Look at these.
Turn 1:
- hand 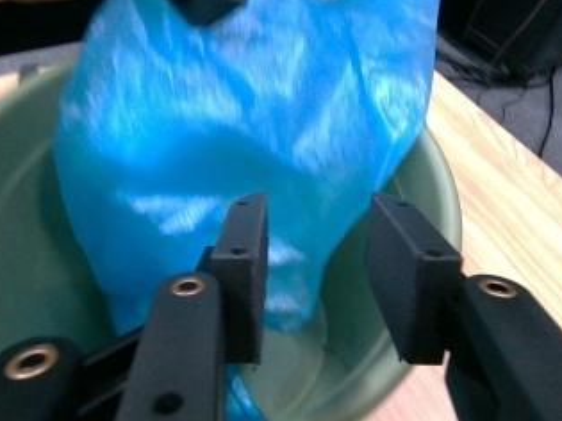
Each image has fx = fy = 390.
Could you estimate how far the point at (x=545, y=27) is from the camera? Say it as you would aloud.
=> One hundred thirty-two centimetres
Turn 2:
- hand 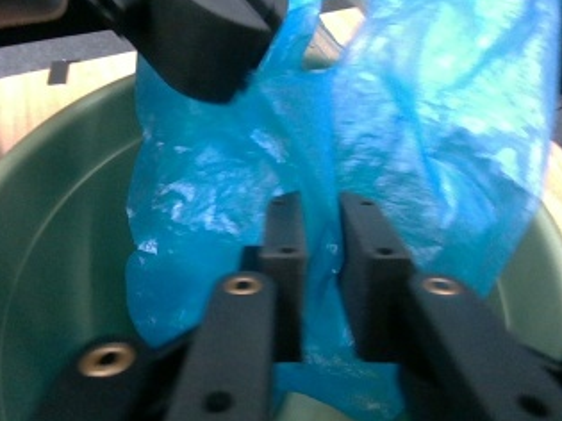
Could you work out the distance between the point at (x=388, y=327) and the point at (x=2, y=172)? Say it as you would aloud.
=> Fifteen centimetres
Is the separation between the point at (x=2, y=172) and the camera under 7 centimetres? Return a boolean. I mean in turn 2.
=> False
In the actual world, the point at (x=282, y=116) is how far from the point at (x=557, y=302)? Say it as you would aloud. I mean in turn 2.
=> Eleven centimetres
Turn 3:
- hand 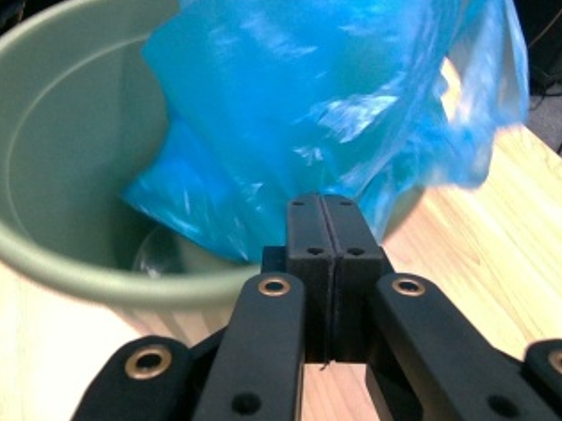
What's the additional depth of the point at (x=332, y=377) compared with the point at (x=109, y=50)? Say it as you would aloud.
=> Six centimetres
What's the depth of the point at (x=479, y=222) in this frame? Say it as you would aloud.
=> Thirty-nine centimetres
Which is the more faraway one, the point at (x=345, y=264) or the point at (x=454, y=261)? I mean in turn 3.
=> The point at (x=454, y=261)
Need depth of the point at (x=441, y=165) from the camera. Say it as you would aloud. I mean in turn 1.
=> Seventeen centimetres
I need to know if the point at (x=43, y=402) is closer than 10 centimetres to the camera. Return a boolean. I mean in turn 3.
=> False
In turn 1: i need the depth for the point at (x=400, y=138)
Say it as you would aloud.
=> Seventeen centimetres
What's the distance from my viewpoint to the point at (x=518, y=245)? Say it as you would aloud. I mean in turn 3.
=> Thirty-seven centimetres
